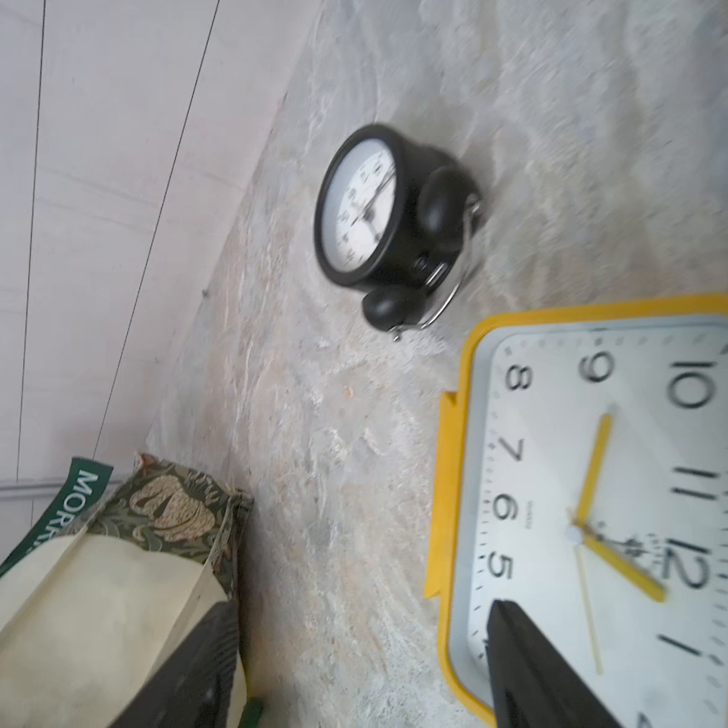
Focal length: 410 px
Question: Suppose the photo is turned upside down. Does the yellow clock @ <622, 420> end up nearer the top than the black alarm clock @ <395, 218>? Answer in JSON.
Answer: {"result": "yes"}

Question: Suppose the yellow clock @ <622, 420> gets carried past the black alarm clock @ <395, 218> to its far side. Would it go left or right across the image? Answer in JSON.
Answer: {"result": "left"}

Question: Which direction, right or left, would the yellow clock @ <622, 420> need to go to end up on the other side of the black alarm clock @ <395, 218> as seen by the camera? Answer in JSON.
Answer: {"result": "left"}

